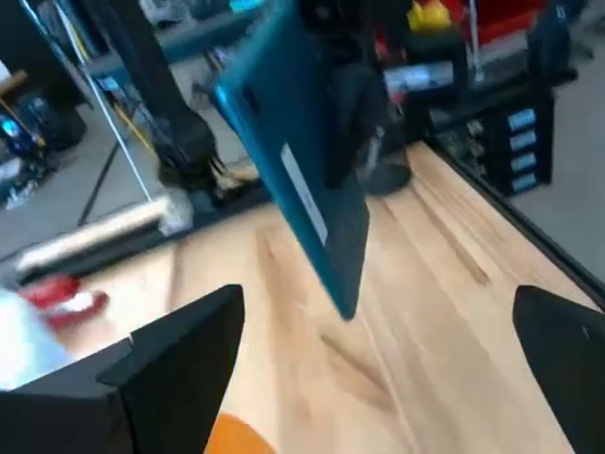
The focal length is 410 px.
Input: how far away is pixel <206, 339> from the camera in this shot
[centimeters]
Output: 8.5 cm.
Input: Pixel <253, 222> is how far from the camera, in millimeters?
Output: It's 693 mm away.
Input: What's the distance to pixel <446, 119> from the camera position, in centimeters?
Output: Close to 66.7 cm.
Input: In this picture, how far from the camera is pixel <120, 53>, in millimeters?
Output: 541 mm, roughly.
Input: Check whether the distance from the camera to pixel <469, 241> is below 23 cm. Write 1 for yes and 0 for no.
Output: 0
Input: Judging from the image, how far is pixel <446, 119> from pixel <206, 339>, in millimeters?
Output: Looks like 670 mm.
